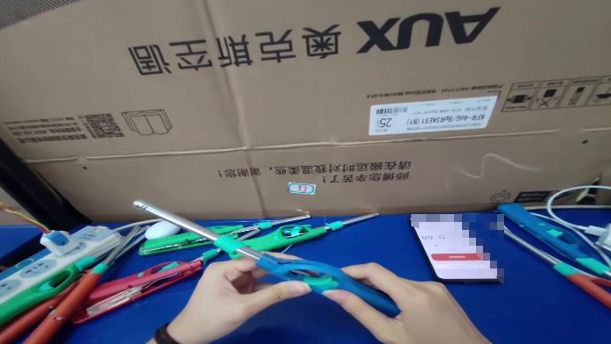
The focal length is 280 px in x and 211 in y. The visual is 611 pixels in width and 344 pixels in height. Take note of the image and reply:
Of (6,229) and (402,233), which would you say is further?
(6,229)

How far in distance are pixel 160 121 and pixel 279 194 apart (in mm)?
215

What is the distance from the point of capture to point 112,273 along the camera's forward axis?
1.173 ft

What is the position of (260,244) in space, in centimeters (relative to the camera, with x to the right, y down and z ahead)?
(-6.5, 13.8, 38.6)

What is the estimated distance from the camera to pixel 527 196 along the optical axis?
461mm

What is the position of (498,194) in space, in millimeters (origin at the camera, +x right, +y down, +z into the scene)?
(309, 52, 457)

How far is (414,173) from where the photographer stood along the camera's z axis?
0.430m

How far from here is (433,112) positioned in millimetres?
373

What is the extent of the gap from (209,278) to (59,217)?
18.42 inches

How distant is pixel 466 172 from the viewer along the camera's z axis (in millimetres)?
428

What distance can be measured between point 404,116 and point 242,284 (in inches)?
12.58

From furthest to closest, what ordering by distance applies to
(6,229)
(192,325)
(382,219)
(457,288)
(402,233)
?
(6,229), (382,219), (402,233), (457,288), (192,325)

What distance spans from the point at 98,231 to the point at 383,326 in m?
0.466

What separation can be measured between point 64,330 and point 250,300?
0.857ft

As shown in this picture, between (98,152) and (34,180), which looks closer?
(98,152)

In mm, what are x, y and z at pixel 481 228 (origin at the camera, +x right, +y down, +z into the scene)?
(268, 115, 418)

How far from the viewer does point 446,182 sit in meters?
0.442

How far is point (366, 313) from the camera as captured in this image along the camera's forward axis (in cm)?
18.7

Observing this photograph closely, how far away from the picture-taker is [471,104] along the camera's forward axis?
1.195 ft

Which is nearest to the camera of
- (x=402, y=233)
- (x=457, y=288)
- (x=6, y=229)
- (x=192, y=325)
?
(x=192, y=325)

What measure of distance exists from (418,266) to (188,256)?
33.8 centimetres

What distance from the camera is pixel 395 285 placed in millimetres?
189

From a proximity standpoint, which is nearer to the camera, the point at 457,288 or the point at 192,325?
the point at 192,325
